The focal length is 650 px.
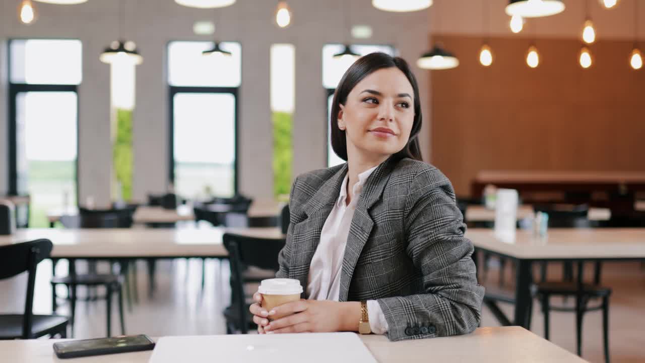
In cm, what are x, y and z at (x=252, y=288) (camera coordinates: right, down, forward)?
(-66, 100, 611)

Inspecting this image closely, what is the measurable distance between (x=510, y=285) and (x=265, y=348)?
5.77 meters

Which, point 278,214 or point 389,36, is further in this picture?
point 389,36

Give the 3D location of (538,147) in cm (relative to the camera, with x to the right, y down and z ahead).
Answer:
(359, -56, 1073)

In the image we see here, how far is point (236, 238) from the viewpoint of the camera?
8.38 feet

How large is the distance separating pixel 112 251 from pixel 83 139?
7.03m

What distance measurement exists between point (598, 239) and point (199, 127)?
7.42 meters

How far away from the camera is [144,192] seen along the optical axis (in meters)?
9.55

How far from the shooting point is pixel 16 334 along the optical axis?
7.95ft

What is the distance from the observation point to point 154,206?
7.15 m

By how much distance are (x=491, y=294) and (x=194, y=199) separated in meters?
4.98

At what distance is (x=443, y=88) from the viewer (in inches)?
413

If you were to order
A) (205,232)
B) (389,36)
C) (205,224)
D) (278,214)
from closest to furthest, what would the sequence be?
(205,232), (278,214), (205,224), (389,36)

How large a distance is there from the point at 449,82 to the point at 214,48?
504 cm

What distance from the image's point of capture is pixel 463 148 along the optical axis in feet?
34.7

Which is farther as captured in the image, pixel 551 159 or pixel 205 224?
pixel 551 159

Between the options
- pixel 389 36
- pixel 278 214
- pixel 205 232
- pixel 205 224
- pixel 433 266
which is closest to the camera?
pixel 433 266

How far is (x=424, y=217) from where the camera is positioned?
4.62ft

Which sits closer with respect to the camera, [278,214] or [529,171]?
[278,214]

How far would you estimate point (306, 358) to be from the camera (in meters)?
1.04

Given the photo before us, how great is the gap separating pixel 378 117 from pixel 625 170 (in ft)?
34.6

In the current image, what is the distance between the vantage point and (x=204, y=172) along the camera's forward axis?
9945mm

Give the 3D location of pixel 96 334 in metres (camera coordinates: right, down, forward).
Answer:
(-1.51, 1.02, 4.34)
